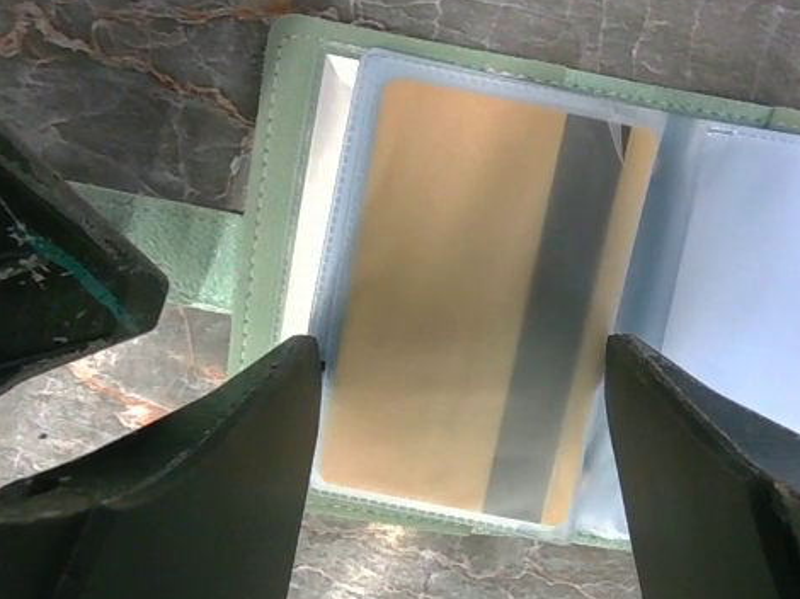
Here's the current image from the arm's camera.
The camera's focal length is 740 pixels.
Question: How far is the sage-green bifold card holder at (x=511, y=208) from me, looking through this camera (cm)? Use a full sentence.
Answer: The camera is separated from the sage-green bifold card holder by 14.5 cm.

